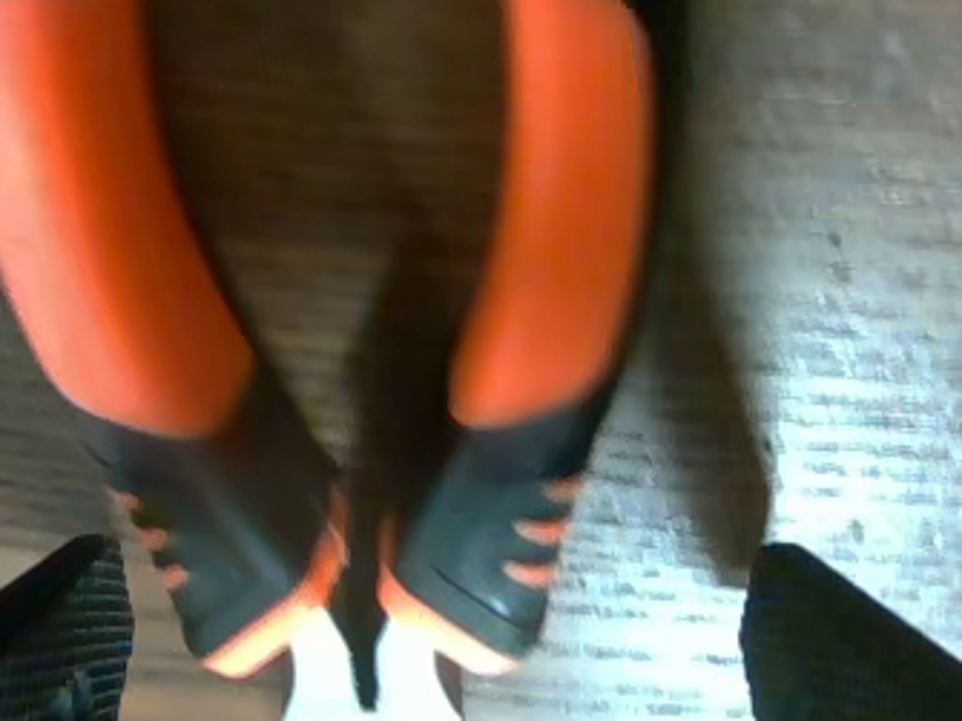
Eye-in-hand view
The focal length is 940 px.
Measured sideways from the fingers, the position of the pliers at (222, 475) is 2 centimeters left.
